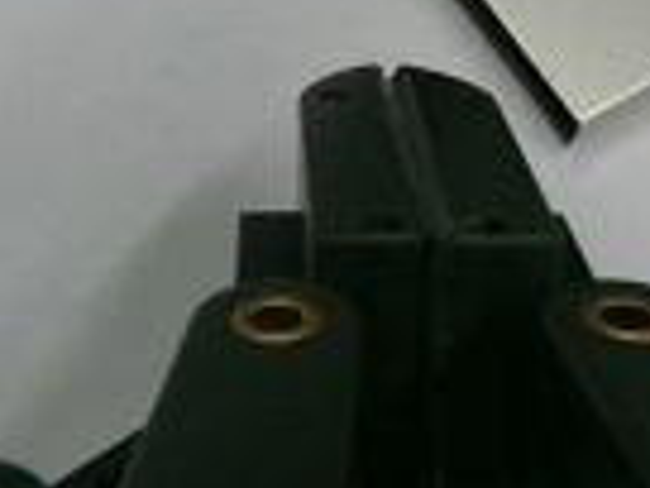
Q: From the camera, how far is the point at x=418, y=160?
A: Around 0.090 m.
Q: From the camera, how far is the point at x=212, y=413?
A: Around 0.064 m.
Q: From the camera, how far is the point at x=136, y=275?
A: Around 0.116 m.
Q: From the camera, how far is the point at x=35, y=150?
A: Around 0.120 m.
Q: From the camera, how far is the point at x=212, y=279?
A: Around 0.117 m.
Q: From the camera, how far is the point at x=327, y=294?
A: Around 0.076 m.
